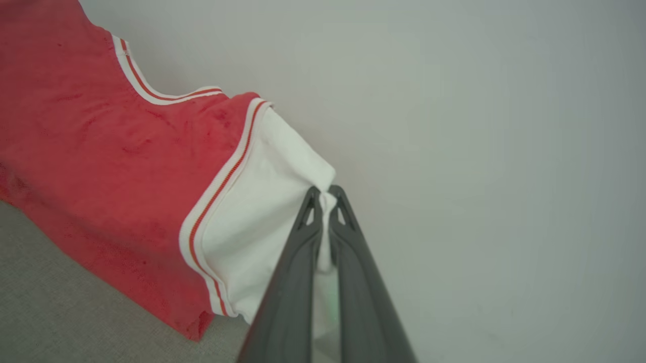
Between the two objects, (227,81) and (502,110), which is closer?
(502,110)

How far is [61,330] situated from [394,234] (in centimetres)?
33.8

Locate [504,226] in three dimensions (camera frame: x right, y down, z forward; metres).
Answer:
(0.198, 0.051, 0.264)

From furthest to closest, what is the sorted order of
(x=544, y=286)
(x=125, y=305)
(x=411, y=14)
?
(x=544, y=286) > (x=125, y=305) > (x=411, y=14)

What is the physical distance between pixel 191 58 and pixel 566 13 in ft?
1.166

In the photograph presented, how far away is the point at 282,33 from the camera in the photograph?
240mm

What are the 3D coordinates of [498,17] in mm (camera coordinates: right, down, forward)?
(139, -129, 188)

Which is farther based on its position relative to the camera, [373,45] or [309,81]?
[309,81]

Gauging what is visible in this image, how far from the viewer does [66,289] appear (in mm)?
214

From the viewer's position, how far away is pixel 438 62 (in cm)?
21.4

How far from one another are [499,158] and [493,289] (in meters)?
0.181

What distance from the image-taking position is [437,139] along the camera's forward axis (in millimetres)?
243

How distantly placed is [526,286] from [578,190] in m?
0.136

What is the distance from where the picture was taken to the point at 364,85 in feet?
0.787

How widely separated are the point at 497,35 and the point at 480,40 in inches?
0.49

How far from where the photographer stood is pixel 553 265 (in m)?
0.268

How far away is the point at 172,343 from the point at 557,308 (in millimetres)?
443

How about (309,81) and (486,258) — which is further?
(486,258)

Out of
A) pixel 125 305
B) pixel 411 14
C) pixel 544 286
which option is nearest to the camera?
pixel 411 14

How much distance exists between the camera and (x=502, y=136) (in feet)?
0.738

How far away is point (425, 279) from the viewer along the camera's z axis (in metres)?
0.322

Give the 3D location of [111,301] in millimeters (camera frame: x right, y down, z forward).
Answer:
(-204, 117, 226)

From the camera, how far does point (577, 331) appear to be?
11.79 inches
